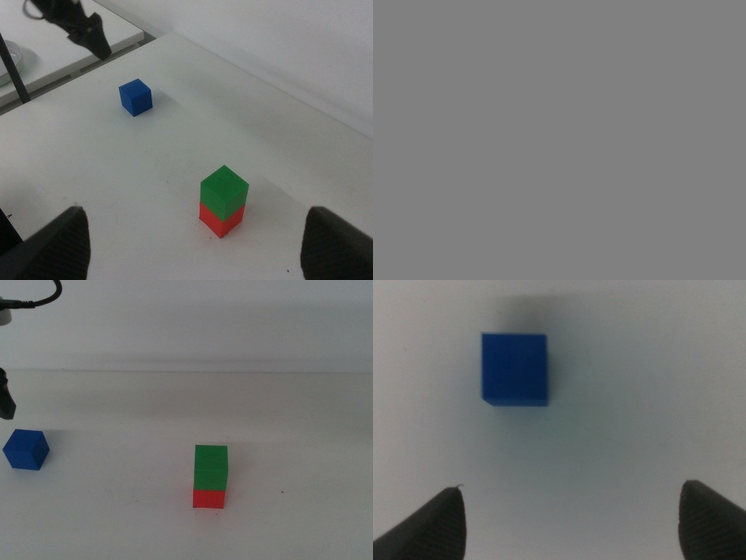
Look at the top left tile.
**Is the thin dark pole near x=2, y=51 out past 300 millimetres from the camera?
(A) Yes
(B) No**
A

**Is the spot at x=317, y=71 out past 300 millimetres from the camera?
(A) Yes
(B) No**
A

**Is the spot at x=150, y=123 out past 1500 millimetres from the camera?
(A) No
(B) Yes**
A

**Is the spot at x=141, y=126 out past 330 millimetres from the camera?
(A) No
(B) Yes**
B

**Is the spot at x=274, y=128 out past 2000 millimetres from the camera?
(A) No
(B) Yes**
A

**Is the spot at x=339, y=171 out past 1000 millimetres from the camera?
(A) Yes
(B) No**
B

